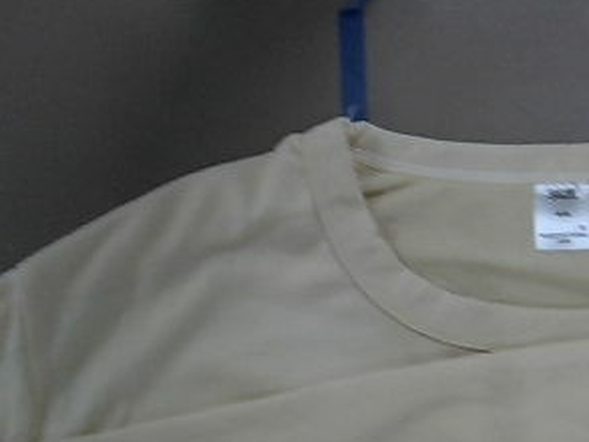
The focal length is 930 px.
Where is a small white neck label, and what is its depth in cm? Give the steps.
Pixel: (563, 201)
Endpoints: (564, 183), (564, 250)
Size in pixels = 250 - 183 = 67 px
Actual size: about 2.5 cm
Distance = focal length * actual size / size in pixels = 930 * 2.5 / 67 = 34.7 cm
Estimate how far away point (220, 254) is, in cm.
35.1
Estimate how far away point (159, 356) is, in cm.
34.4
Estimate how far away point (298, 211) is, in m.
0.349
